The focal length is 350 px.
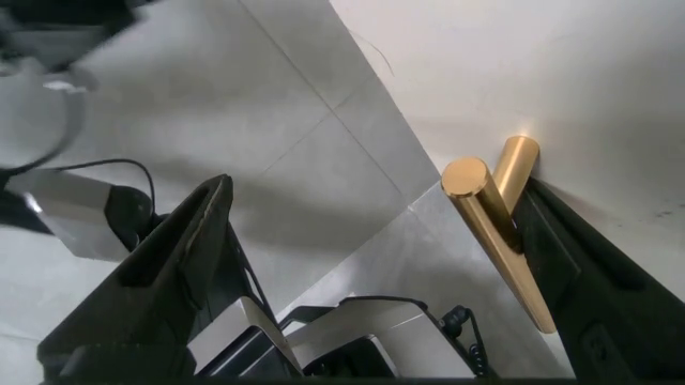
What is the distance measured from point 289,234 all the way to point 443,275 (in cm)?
46.6

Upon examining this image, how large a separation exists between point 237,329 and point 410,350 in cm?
37.0

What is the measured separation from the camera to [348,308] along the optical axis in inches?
31.61

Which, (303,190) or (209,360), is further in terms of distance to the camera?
(303,190)

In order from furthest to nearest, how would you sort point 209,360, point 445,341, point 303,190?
point 303,190 > point 445,341 > point 209,360

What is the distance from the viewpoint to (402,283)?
1089mm

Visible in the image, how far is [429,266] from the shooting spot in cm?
107.5

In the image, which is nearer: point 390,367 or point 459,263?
point 390,367

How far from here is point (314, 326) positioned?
81.5 centimetres

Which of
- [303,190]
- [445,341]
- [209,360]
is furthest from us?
[303,190]

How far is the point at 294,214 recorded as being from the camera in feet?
3.184

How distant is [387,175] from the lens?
1.035 metres

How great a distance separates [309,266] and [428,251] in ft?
1.226

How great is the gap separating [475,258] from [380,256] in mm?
303

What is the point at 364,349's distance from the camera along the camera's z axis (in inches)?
28.89

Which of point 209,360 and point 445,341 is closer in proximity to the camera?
point 209,360

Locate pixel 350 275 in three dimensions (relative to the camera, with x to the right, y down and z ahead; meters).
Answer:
(0.022, 0.278, 1.182)

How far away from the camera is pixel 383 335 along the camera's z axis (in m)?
0.731

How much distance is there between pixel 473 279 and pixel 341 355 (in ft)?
1.466

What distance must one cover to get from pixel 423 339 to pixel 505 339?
306 mm

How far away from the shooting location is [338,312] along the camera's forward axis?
0.809 metres

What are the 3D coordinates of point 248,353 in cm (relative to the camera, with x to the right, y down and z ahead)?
(-13.3, 22.6, 49.2)

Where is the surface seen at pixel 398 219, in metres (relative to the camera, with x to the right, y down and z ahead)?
(0.184, 0.093, 1.188)
